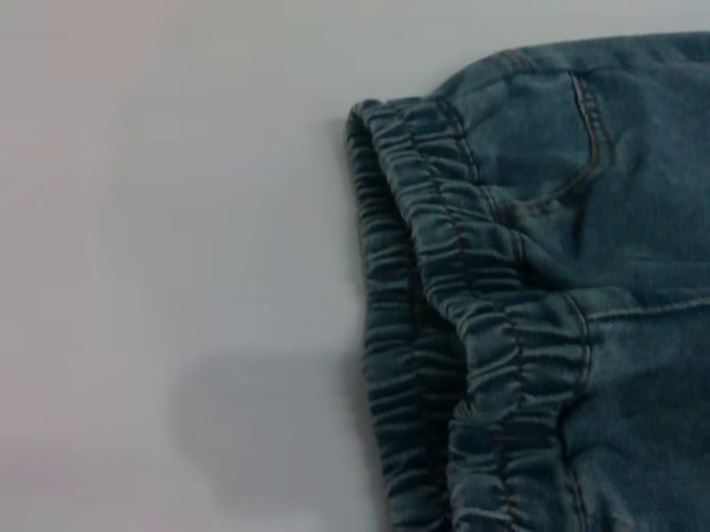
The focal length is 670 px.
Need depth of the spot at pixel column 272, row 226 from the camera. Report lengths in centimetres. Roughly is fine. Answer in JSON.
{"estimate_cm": 29}
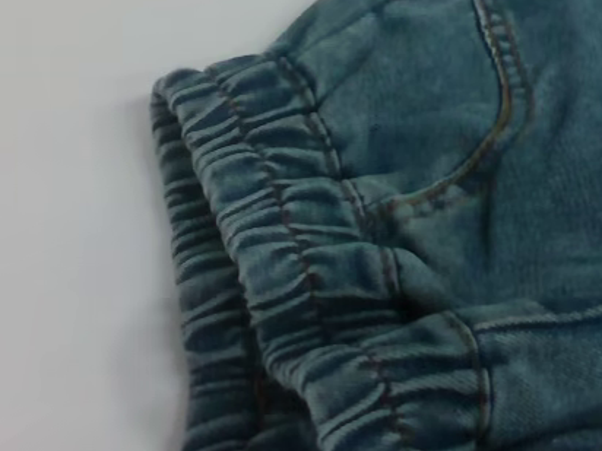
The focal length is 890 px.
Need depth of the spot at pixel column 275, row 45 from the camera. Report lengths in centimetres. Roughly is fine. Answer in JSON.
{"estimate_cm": 31}
